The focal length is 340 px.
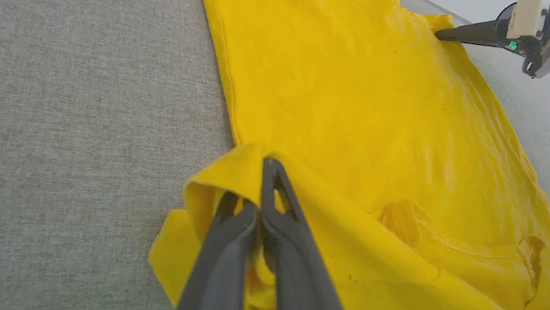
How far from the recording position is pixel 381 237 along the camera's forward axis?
0.14m

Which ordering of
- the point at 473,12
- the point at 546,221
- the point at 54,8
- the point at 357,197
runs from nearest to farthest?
the point at 54,8, the point at 357,197, the point at 546,221, the point at 473,12

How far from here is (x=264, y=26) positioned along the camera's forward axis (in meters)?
0.24

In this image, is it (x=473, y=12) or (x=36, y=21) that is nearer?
(x=36, y=21)

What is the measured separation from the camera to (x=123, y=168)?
0.15 m

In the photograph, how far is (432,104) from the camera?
320 millimetres

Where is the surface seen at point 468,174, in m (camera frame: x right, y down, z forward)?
(0.165, 0.017, 0.303)

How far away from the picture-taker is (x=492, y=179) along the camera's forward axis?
321 millimetres

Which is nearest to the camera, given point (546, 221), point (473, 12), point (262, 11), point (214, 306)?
point (214, 306)

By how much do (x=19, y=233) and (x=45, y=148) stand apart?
3.7 centimetres

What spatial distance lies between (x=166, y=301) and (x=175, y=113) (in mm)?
91

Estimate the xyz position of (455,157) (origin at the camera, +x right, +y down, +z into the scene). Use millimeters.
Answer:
(154, 2, 303)

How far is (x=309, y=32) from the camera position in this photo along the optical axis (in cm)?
26.9

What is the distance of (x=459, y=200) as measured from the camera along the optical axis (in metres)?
0.28

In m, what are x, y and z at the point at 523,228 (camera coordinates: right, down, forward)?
(0.220, 0.065, 0.317)

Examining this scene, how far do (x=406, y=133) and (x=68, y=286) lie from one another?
249 millimetres

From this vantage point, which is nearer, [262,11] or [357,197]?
[357,197]

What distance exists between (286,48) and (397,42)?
0.14 metres

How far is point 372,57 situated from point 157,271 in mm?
246

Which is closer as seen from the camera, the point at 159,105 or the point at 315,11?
the point at 159,105

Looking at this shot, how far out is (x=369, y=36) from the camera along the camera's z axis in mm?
312

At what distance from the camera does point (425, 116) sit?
1.002 feet

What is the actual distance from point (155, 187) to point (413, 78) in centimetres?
26.0
